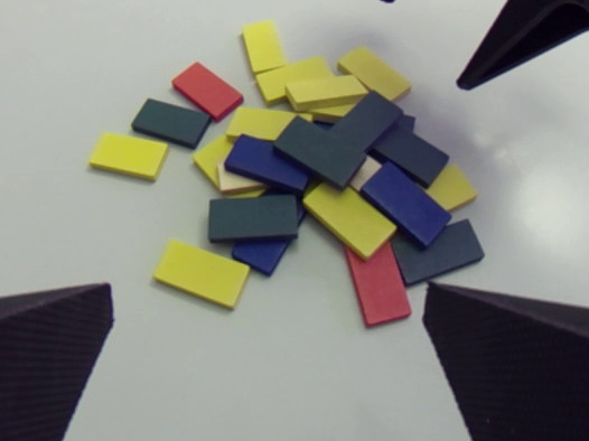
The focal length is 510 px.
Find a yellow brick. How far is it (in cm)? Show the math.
Pixel: (194, 270)
Edges: (161, 258), (242, 288)
Size in pixels = sqrt((242 - 161)^2 + (288 - 258)^2) = 86 px
Physical size ≈ 4.2 cm
Depth = focal length * physical size / size in pixels = 510 * 4.2 / 86 = 24.9 cm
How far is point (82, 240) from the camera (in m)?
0.252
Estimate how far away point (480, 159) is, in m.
0.256
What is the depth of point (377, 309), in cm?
21.5
